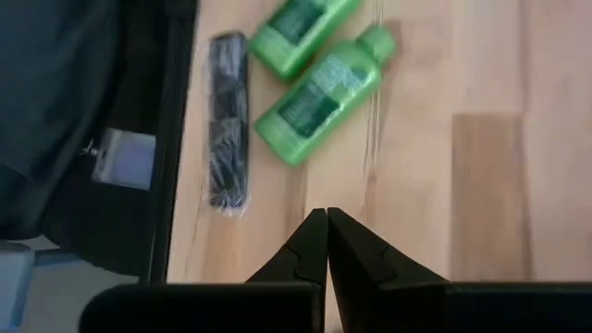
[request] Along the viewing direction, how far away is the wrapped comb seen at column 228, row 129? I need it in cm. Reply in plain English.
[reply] I'd say 21.1 cm.
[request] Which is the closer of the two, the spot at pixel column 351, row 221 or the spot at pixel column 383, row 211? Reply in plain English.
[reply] The spot at pixel column 351, row 221 is nearer.
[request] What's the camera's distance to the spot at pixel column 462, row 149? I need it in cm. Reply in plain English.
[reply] About 18.7 cm.
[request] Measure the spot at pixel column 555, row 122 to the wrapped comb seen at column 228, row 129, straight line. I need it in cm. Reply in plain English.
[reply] About 20.7 cm, straight-line.
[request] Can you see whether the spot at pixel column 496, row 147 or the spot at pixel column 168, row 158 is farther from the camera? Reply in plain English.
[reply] That would be the spot at pixel column 168, row 158.
